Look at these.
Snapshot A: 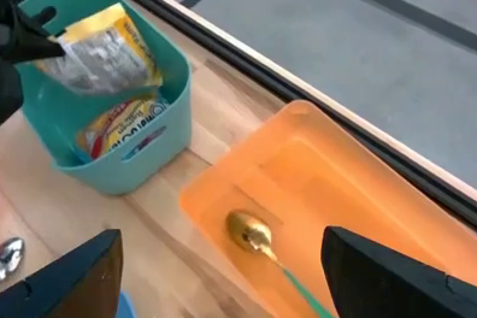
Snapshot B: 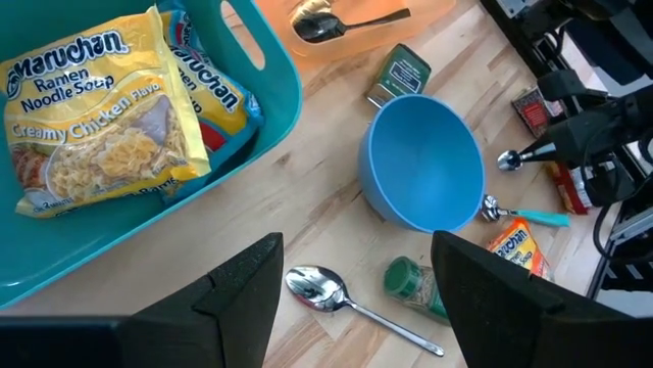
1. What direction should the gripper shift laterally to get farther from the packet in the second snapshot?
Right
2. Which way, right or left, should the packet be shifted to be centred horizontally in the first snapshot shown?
Right
